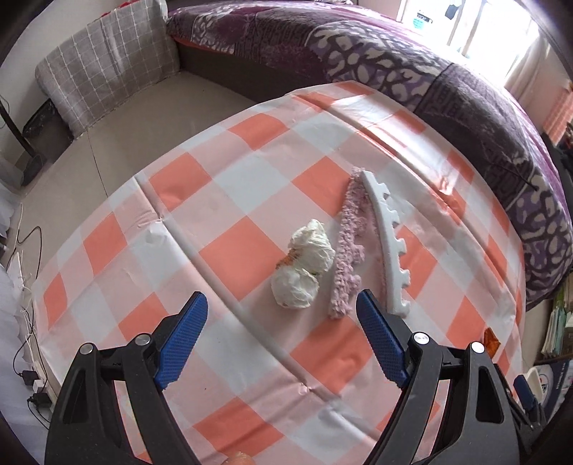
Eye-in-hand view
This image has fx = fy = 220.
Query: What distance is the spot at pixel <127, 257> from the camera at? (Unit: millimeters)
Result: 176
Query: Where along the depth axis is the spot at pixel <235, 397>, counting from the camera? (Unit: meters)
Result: 0.137
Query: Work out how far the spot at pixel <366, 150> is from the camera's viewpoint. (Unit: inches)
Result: 9.1
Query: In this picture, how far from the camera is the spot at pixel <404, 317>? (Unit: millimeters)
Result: 167
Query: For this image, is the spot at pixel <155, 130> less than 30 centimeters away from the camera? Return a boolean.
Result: false
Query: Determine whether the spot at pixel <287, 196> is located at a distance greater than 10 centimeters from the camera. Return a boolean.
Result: true
